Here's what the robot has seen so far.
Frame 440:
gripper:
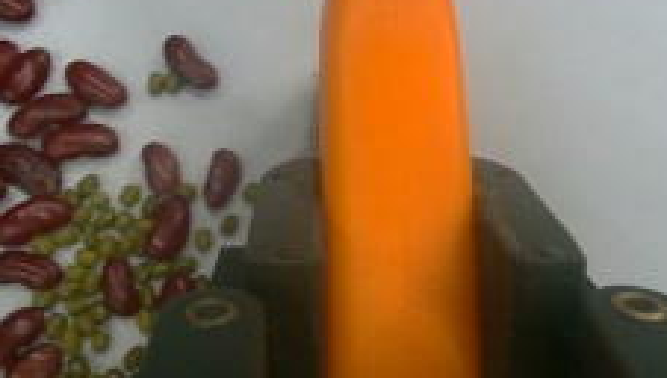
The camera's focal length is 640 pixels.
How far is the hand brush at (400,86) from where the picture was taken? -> 8.2 cm
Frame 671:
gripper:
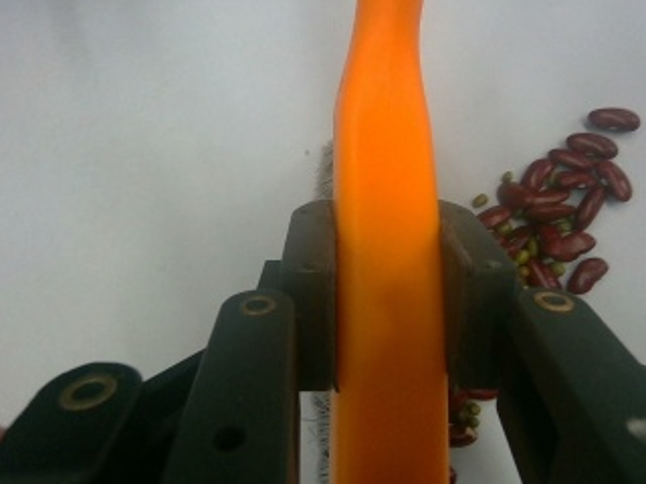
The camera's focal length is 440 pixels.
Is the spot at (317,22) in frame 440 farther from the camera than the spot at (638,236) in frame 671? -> Yes
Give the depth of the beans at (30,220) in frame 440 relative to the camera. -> 14.5 cm
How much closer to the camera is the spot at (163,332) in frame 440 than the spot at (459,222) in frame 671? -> 2.2 cm
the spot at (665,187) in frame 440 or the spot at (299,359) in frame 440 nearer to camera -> The spot at (299,359) in frame 440
